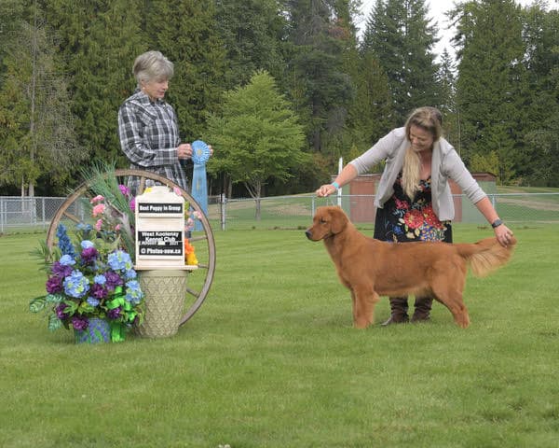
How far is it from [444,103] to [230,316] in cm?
6479

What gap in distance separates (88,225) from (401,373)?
275cm

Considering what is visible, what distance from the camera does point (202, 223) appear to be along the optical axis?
20.8ft

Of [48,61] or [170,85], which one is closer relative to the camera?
[48,61]

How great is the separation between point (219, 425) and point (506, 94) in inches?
2326

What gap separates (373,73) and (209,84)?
19.1m

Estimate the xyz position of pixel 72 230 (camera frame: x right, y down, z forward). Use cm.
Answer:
(-161, 5, 614)

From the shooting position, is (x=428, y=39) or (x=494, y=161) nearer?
(x=494, y=161)

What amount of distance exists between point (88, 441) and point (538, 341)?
11.4 ft

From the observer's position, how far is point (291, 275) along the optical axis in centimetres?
1096

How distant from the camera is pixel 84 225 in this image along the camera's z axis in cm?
609

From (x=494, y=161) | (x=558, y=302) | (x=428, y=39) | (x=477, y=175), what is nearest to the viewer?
(x=558, y=302)

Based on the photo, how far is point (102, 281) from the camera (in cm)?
564

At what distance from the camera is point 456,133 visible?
5966cm

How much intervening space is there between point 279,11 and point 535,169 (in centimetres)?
2345

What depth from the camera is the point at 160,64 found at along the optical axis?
6023 mm

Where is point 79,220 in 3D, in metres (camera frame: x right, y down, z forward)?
(-1.58, -0.03, 6.25)

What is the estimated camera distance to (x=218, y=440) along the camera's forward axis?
3.48 meters

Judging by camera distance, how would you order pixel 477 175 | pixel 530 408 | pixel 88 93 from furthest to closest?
1. pixel 88 93
2. pixel 477 175
3. pixel 530 408

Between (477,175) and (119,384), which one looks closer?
(119,384)

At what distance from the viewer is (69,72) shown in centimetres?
4456

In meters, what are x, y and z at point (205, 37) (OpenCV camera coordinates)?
(-4.94, -12.39, 52.56)

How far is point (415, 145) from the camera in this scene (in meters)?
6.37
